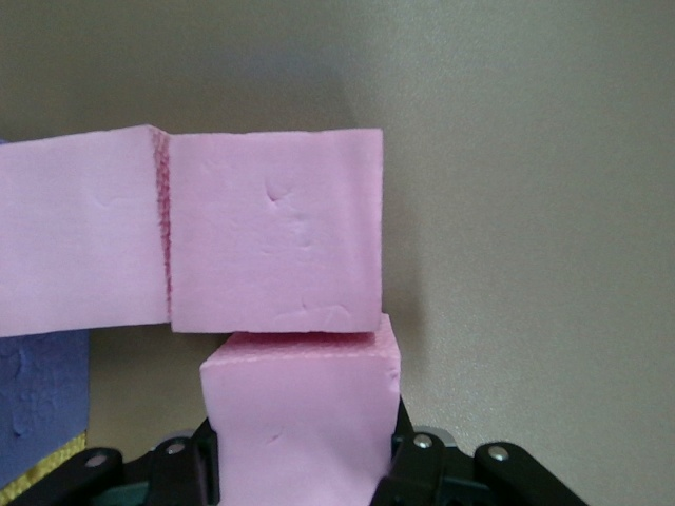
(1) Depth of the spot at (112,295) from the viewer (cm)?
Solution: 11.9 centimeters
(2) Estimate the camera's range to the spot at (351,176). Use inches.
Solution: 4.6 inches
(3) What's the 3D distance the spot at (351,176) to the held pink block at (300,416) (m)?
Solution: 0.072 meters
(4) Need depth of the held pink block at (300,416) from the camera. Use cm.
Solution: 12.0 centimeters
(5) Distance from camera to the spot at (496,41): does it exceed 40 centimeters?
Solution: no
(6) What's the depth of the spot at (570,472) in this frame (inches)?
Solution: 6.9 inches
